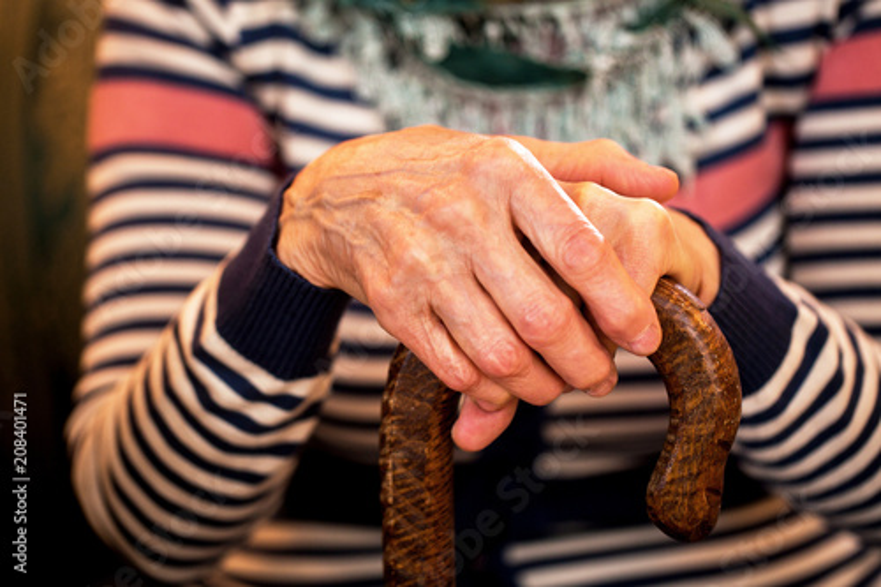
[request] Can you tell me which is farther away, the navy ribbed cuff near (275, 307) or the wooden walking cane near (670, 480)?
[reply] navy ribbed cuff
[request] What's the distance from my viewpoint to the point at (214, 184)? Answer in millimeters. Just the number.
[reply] 623
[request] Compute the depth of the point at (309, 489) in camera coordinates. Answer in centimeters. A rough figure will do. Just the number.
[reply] 64
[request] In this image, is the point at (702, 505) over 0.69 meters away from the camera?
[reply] No.
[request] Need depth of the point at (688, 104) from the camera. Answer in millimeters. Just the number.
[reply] 621
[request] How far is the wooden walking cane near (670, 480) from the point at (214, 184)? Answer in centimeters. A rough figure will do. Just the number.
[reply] 31
